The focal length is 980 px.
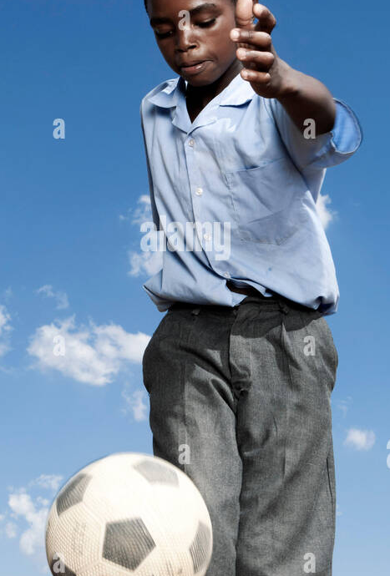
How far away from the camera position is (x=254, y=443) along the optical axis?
340 cm

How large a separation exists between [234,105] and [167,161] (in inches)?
12.9

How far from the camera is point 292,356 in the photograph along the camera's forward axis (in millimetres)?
3432

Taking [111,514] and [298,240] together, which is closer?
[111,514]

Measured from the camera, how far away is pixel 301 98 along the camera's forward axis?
10.7 feet

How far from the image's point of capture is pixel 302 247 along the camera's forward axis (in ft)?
11.8

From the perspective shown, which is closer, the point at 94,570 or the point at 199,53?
the point at 94,570

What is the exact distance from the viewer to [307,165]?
3.57 metres

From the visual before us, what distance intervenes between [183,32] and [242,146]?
1.52ft

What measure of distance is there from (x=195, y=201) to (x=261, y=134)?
0.35 m

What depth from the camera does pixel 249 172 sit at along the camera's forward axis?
3.58 m

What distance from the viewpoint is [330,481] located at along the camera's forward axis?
3533 mm

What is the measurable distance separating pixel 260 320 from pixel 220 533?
29.4 inches

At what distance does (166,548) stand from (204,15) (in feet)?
6.12

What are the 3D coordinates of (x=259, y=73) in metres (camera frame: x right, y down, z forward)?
(0.20, -0.68, 3.09)

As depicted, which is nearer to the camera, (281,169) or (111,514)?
(111,514)

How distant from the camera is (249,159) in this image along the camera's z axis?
3.59 m

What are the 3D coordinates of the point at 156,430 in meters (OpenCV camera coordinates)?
(-0.14, 0.51, 3.50)

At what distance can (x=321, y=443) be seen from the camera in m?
3.48

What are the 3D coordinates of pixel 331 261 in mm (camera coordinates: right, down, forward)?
(511, -99, 3694)

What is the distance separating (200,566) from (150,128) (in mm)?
1697
